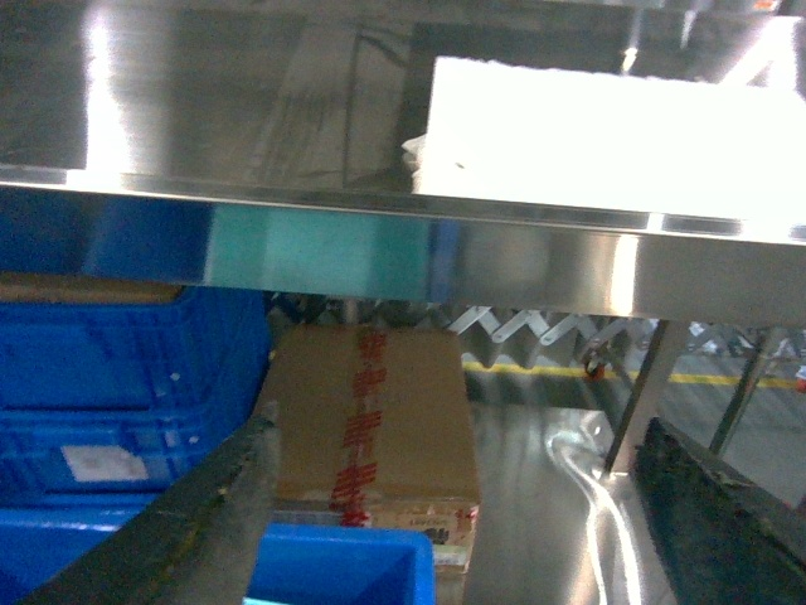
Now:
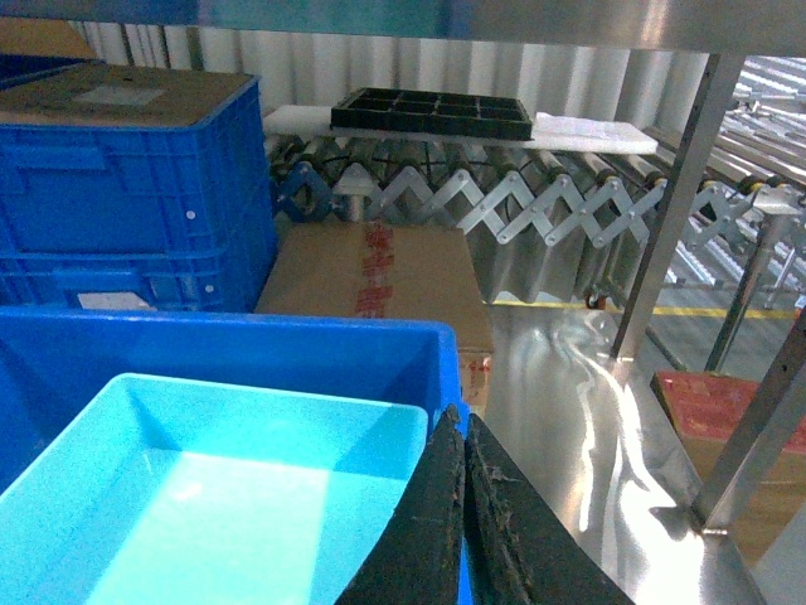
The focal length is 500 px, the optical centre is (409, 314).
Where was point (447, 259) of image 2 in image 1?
[440, 372]
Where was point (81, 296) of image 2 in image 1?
[64, 448]
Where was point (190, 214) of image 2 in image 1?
[175, 376]
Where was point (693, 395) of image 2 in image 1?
hidden
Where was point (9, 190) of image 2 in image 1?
out of view
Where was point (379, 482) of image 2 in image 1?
out of view
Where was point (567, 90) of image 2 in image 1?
hidden
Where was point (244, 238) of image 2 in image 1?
[233, 372]
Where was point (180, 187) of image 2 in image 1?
[165, 354]
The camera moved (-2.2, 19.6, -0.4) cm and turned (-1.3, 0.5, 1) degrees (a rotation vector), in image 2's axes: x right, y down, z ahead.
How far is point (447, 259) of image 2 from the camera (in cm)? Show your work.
In image 1: (440, 372)
Lens distortion: small
With the camera's turn undone = (440, 372) rotated by (1.3, -0.5, -1) degrees = (436, 360)
Shift in y = 360 − 259 = 101 px
Pixels from centre = 360 − 314 = 46 px
Depth = (focal length × move down − pixels from centre × move ahead) / shift = (500 × 19.6 − 46 × (-0.4)) / 101 = (9800 − (-18.4)) / 101 = 9818.4 / 101 = 97.2 cm
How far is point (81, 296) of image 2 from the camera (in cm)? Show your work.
In image 1: (64, 448)
Lens distortion: small
With the camera's turn undone = (64, 448) rotated by (1.3, -0.5, -1) degrees = (62, 443)
Shift in y = 443 − 296 = 147 px
Pixels from centre = 443 − 314 = 129 px
Depth = (focal length × move down − pixels from centre × move ahead) / shift = (500 × 19.6 − 129 × (-0.4)) / 147 = (9800 − (-51.6)) / 147 = 9851.6 / 147 = 67.0 cm
